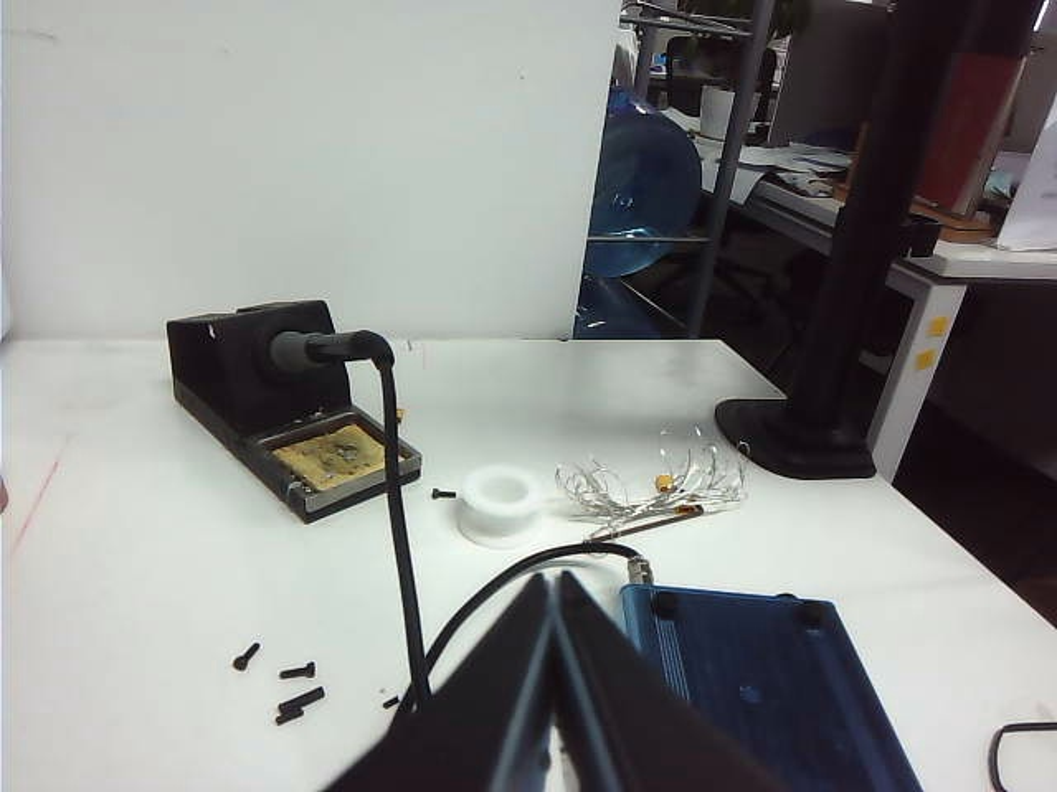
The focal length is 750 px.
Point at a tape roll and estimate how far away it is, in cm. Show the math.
Location: (501, 502)
Endpoints: (459, 506), (540, 506)
Apparent size = 540 - 459 = 81 px
Physical size ~ 4.3 cm
Depth = focal length * physical size / apparent size = 750 * 4.3 / 81 = 39.8 cm
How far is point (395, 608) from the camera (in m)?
0.342
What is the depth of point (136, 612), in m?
0.322
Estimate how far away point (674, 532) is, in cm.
41.6
